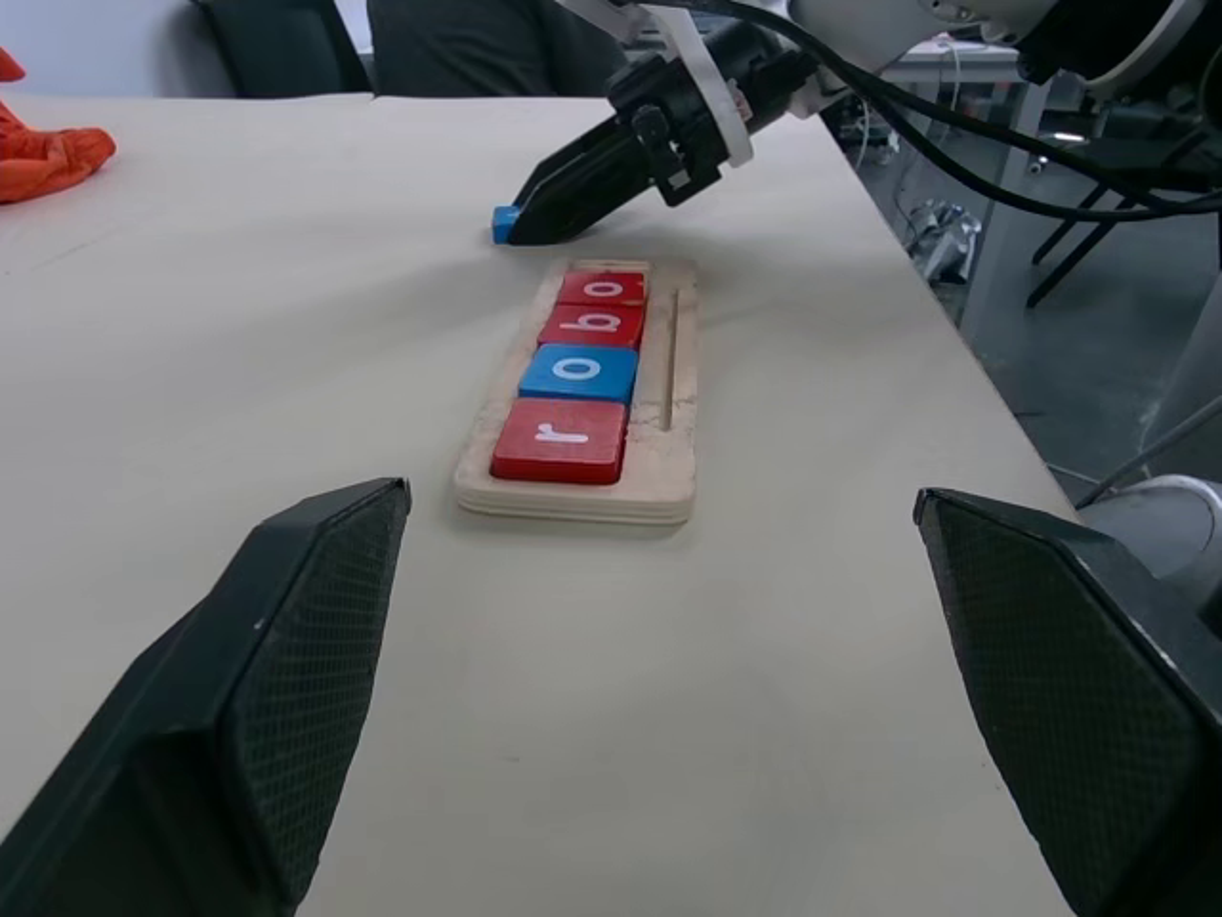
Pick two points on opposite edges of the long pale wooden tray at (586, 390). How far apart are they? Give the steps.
Physical span: about 5.9 cm
Edge pixels: (492, 390), (696, 392)
Span in pixels = sqrt((696 - 492)^2 + (392 - 390)^2) = 204 px
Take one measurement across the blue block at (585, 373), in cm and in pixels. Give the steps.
Physical span: about 3.1 cm
Edge pixels: (527, 369), (635, 377)
Span in pixels = sqrt((635 - 527)^2 + (377 - 369)^2) = 108 px
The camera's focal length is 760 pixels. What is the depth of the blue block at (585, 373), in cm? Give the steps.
Depth = focal length * physical span / span in pixels = 760 * 3.1 / 108 = 21.8 cm
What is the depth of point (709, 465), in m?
0.197
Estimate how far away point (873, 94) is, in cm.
28.3
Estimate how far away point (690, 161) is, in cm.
30.2
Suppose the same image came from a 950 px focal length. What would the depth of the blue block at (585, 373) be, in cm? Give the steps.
Depth = focal length * physical span / span in pixels = 950 * 3.1 / 108 = 27.3 cm
